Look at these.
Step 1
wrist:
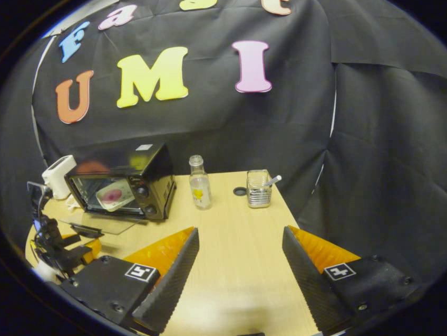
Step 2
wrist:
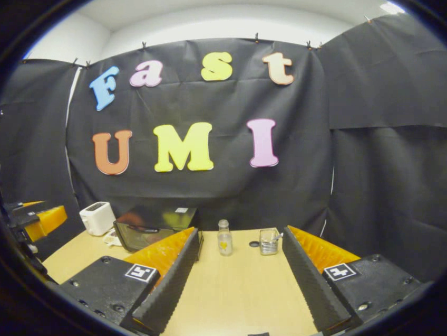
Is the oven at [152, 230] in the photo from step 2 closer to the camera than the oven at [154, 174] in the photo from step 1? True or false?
false

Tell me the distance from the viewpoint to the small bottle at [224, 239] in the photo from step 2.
63.8cm

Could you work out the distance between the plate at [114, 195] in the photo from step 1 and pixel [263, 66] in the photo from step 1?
88.0cm

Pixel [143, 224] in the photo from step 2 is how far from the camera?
59.9cm

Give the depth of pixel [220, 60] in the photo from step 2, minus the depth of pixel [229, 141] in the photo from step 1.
13.2cm

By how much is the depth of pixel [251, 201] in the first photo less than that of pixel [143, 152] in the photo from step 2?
40.1cm

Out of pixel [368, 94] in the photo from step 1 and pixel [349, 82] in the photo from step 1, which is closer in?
pixel [368, 94] in the photo from step 1

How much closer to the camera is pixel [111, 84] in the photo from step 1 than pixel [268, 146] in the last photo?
37.0cm

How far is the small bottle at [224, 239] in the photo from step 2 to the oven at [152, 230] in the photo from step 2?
29.0cm

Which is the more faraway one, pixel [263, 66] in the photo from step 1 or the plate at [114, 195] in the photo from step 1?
pixel [263, 66] in the photo from step 1

